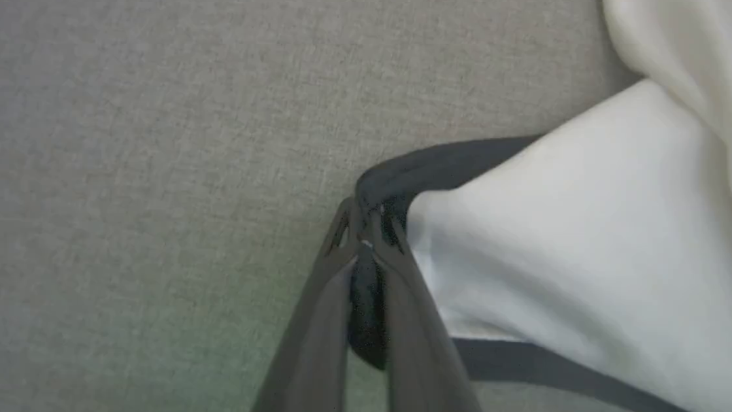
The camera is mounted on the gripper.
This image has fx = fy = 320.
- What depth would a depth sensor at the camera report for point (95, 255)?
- 10.4 centimeters.
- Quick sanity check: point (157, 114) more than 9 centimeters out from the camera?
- Yes.
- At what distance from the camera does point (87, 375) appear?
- 10.0 centimeters.
